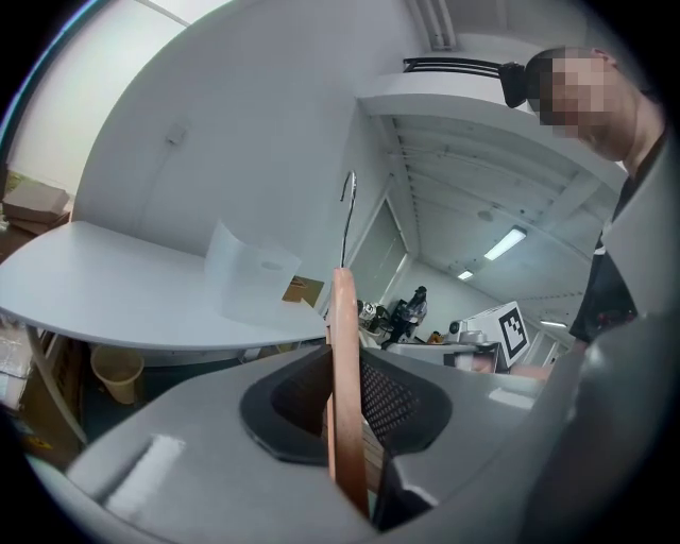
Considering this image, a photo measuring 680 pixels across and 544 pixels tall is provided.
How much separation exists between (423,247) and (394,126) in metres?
4.171

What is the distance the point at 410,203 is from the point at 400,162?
1.081 metres

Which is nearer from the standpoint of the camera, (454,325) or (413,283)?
(454,325)

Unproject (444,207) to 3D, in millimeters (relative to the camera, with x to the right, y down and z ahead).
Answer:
(1782, -1051, 2337)

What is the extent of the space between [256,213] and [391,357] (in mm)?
1116

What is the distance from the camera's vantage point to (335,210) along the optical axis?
150.5cm

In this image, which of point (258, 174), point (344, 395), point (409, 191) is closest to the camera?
point (344, 395)

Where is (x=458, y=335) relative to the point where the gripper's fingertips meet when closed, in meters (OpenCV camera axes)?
(0.162, 0.040, 0.079)

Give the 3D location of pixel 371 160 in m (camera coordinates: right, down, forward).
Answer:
(0.355, -1.208, 1.565)

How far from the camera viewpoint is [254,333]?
1.426ft

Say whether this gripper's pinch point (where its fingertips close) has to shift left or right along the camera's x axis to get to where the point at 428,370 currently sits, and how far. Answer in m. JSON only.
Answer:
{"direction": "right", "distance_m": 0.033}

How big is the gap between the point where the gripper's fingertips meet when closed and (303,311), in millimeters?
695

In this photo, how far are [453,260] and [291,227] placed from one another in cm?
499.5

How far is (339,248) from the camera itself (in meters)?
1.840

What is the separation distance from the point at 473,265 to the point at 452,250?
74.7cm

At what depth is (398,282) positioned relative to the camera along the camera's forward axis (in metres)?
5.497

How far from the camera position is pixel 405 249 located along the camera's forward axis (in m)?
4.965

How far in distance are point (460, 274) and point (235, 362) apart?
539.3cm

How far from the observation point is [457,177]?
1.577 meters

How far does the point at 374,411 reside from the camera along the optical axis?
6.8cm

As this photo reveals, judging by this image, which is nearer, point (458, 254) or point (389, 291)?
point (458, 254)

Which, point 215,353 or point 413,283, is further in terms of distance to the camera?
point 413,283

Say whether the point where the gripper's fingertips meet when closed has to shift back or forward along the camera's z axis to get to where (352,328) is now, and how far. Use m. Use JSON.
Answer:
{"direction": "back", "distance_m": 0.020}

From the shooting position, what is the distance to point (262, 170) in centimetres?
84.7

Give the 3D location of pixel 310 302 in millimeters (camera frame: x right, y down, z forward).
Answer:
(-334, 382, 1838)

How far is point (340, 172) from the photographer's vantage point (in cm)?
132.4

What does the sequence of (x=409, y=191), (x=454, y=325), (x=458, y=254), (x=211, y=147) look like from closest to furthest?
1. (x=454, y=325)
2. (x=211, y=147)
3. (x=409, y=191)
4. (x=458, y=254)
